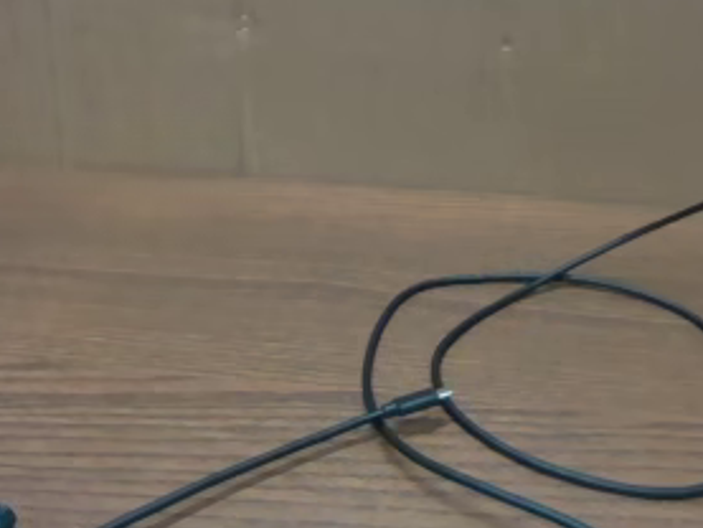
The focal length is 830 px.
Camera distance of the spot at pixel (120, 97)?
639 mm
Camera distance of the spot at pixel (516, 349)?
447 mm
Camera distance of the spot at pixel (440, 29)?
580 mm
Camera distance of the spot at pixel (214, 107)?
632 mm
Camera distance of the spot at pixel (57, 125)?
658 mm
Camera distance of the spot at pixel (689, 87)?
572 mm
